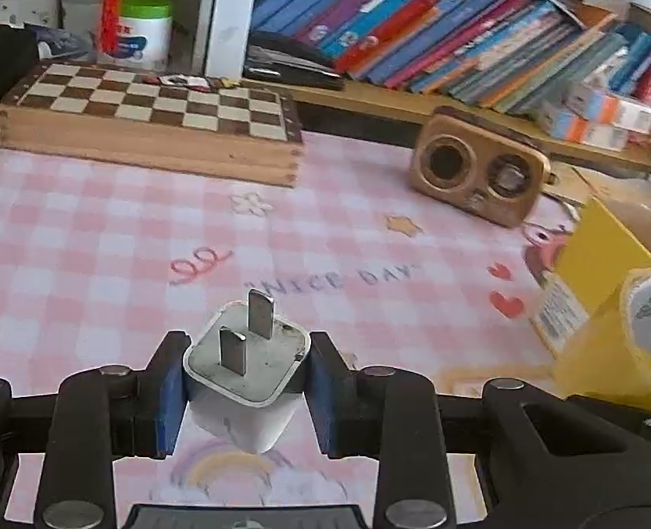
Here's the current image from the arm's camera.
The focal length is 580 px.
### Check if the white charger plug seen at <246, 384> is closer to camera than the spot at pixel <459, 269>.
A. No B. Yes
B. Yes

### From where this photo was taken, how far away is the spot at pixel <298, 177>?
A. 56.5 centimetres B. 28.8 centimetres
A. 56.5 centimetres

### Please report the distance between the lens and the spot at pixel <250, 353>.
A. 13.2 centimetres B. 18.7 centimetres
A. 13.2 centimetres

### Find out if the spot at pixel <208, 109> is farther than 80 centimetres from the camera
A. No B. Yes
A. No

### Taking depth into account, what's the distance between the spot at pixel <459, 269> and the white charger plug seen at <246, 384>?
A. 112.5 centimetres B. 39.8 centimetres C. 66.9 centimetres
B. 39.8 centimetres

